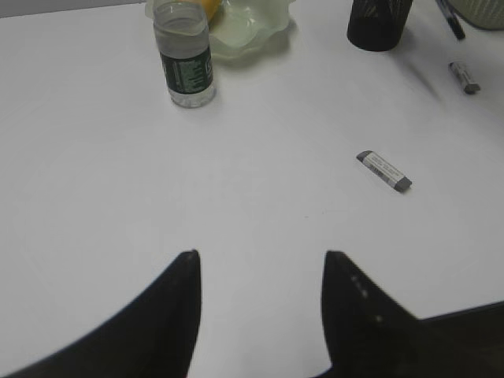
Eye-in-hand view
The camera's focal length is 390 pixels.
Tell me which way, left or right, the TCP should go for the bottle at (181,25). With respect to the fingers, the bottle at (181,25) is located on the left.
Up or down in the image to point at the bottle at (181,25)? Aiming the end effector at the bottle at (181,25) requires, in the camera image, a move up.
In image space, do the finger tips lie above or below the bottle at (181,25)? The finger tips appear below the bottle at (181,25) in the picture.
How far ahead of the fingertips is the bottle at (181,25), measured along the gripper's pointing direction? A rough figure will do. Ignoring sideways offset, the bottle at (181,25) is ahead of the fingertips along the tool axis by 34cm.
